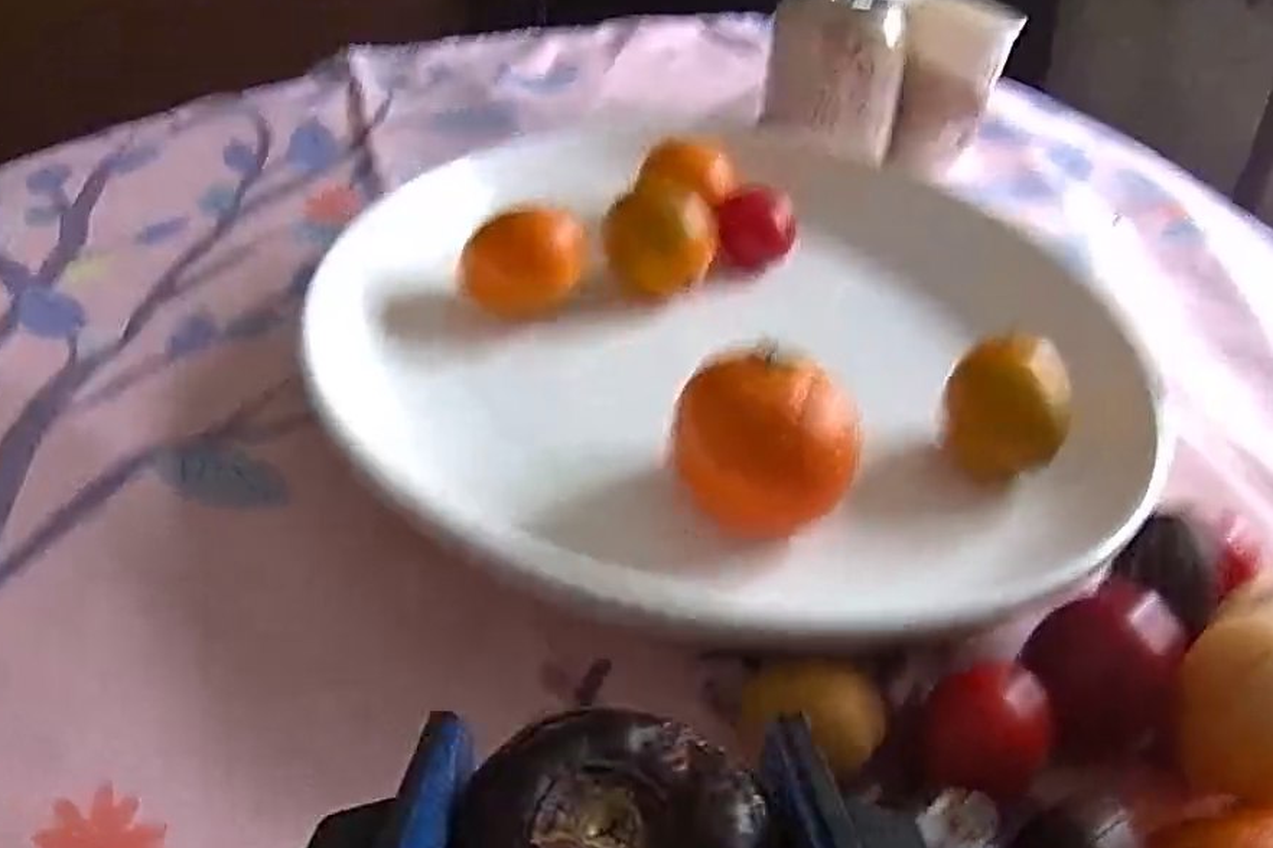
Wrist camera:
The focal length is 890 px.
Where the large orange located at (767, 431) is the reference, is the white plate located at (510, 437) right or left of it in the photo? left
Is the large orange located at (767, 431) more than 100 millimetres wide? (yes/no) no
